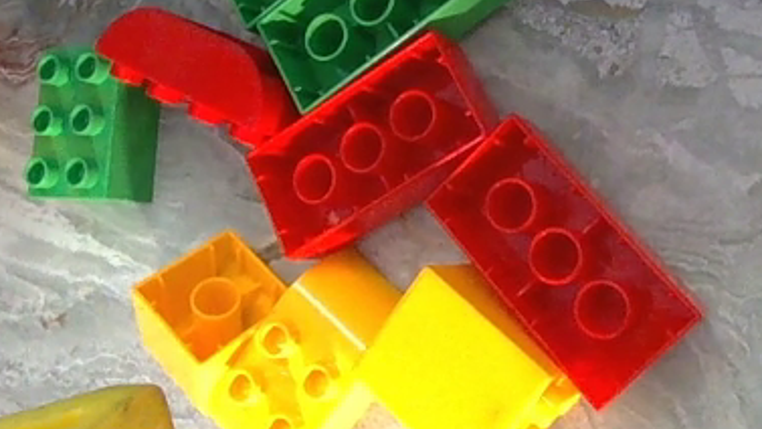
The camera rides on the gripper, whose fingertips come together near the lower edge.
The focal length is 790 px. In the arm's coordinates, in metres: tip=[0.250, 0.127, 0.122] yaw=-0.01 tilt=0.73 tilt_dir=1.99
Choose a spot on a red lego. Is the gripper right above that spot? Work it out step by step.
Red lego: pixel (577, 280)
Going straight down, the gripper lands at: (646, 356)
Gap right in the picture: about -0.014 m
Gap up in the picture: about 0.017 m
Picture right, in the arm's axes = (cos(yaw), sin(yaw)) = (cos(-0.01), sin(-0.01)) = (1.000, -0.010)
Picture up, in the arm's axes = (-sin(yaw), cos(yaw)) = (0.010, 1.000)
Move = gap right * picture right + gap up * picture up = -0.014 * (1.000, -0.010) + 0.017 * (0.010, 1.000) = (-0.014, 0.017) m
Target = tip + move = (0.250, 0.127) + (-0.014, 0.017) = (0.236, 0.144) m
Distance to move = sqrt((-0.014)^2 + 0.017^2) = 0.022 m
Lined up (within 0.02 m)? 0.022 >= 0.02, so no
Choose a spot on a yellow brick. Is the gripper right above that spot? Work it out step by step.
Yellow brick: pixel (451, 363)
Going straight down, the gripper lands at: (646, 356)
Gap right in the picture: about -0.041 m
Gap up in the picture: about 0.000 m
Picture right, in the arm's axes = (cos(yaw), sin(yaw)) = (cos(-0.01), sin(-0.01)) = (1.000, -0.010)
Picture up, in the arm's axes = (-sin(yaw), cos(yaw)) = (0.010, 1.000)
Move = gap right * picture right + gap up * picture up = -0.041 * (1.000, -0.010) + 0.000 * (0.010, 1.000) = (-0.041, 0.000) m
Target = tip + move = (0.250, 0.127) + (-0.041, 0.000) = (0.209, 0.127) m
Distance to move = sqrt((-0.041)^2 + 0.000^2) = 0.041 m
Lined up (within 0.02 m)? 0.041 >= 0.02, so no
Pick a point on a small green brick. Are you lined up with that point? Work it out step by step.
Small green brick: pixel (91, 120)
Going straight down, the gripper lands at: (646, 356)
Gap right in the picture: about -0.160 m
Gap up in the picture: about 0.066 m
Picture right, in the arm's axes = (cos(yaw), sin(yaw)) = (cos(-0.01), sin(-0.01)) = (1.000, -0.010)
Picture up, in the arm's axes = (-sin(yaw), cos(yaw)) = (0.010, 1.000)
Move = gap right * picture right + gap up * picture up = -0.160 * (1.000, -0.010) + 0.066 * (0.010, 1.000) = (-0.159, 0.068) m
Target = tip + move = (0.250, 0.127) + (-0.159, 0.068) = (0.091, 0.195) m
Distance to move = sqrt((-0.159)^2 + 0.068^2) = 0.173 m
Lined up (within 0.02 m)? 0.173 >= 0.02, so no
